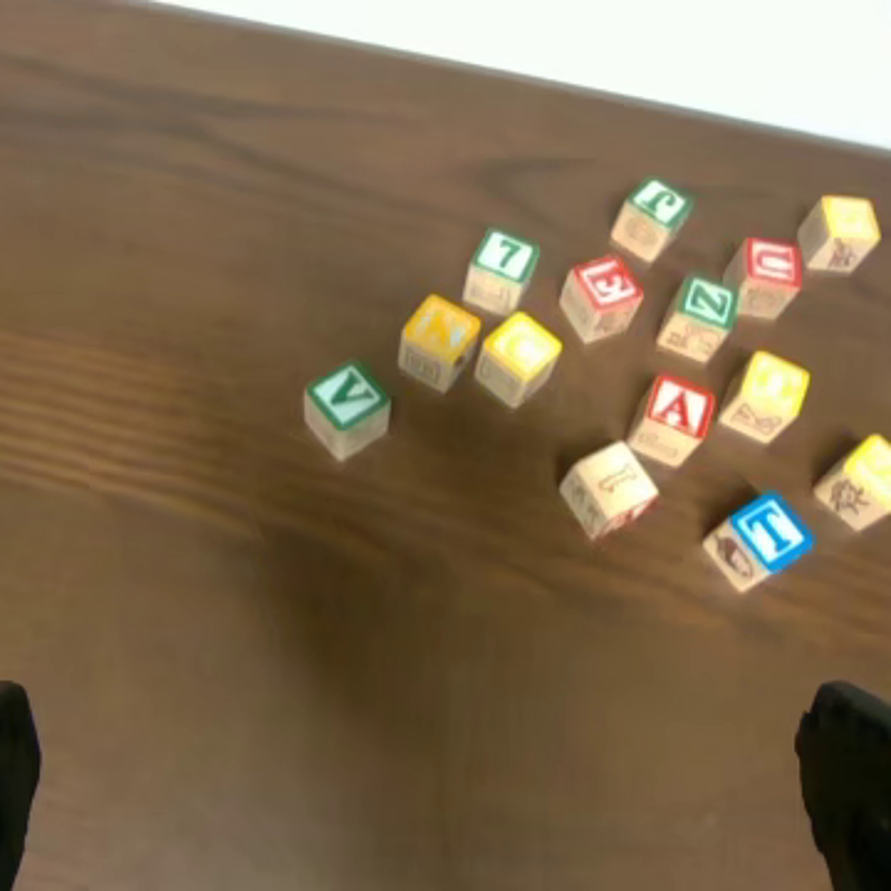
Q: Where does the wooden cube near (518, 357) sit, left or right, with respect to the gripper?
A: Right, no doubt.
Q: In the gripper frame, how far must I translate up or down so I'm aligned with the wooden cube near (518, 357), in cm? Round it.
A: It's 6 centimetres down in the gripper's frame.
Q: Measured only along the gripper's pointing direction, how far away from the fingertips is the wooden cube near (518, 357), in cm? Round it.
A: 30 centimetres in the pointing direction.
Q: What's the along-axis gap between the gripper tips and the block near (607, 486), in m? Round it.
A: Estimated 0.25 metres.
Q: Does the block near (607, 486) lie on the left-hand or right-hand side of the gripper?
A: Right, judging by the image.
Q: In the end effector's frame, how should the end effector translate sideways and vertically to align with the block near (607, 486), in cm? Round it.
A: You'd move 9 centimetres right and 10 centimetres down.
